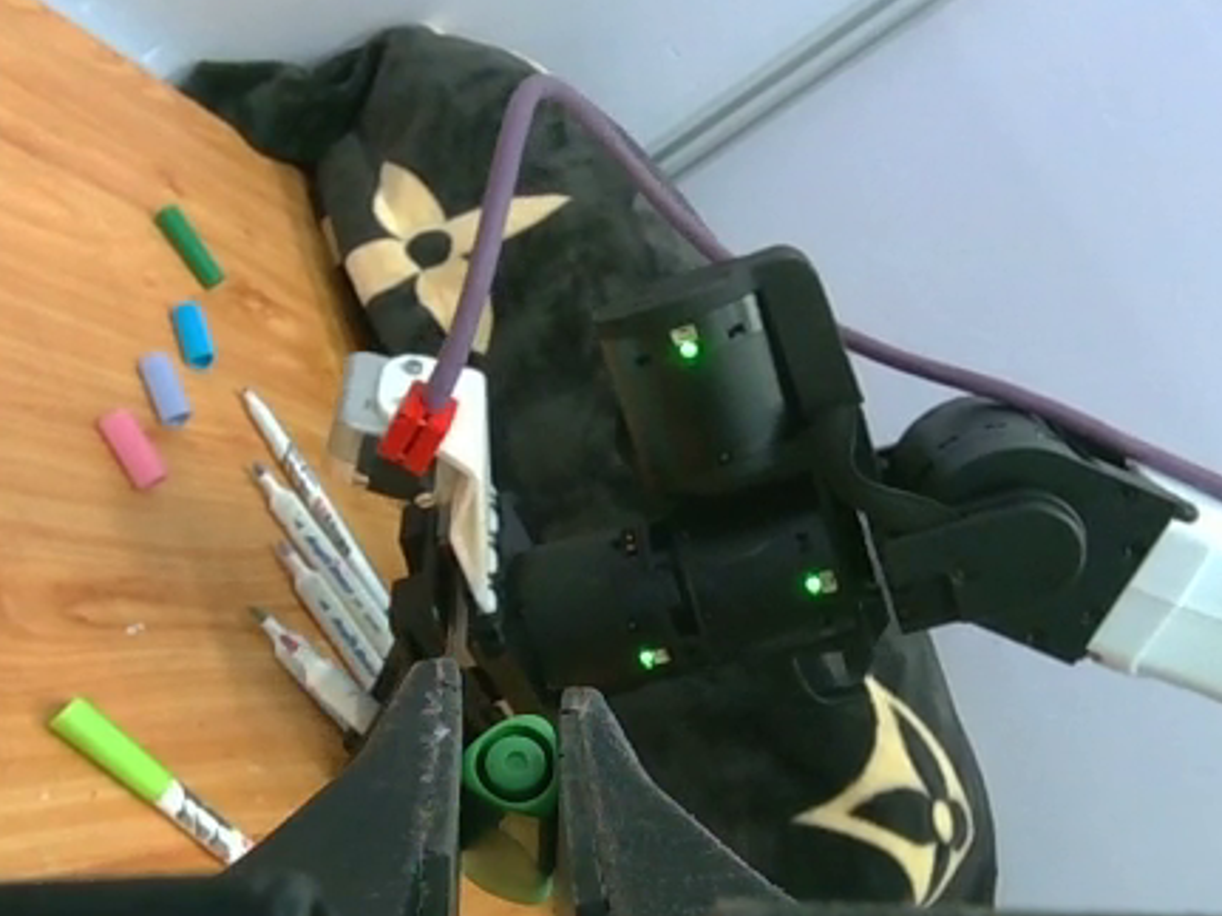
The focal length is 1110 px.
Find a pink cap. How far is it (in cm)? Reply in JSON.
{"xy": [126, 440], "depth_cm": 42.1}
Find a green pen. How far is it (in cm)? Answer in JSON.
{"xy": [77, 724], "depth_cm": 33.0}
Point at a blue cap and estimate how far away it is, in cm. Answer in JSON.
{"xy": [157, 370], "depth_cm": 46.1}
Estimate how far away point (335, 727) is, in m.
0.459
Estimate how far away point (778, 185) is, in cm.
90.6
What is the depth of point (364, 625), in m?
0.507
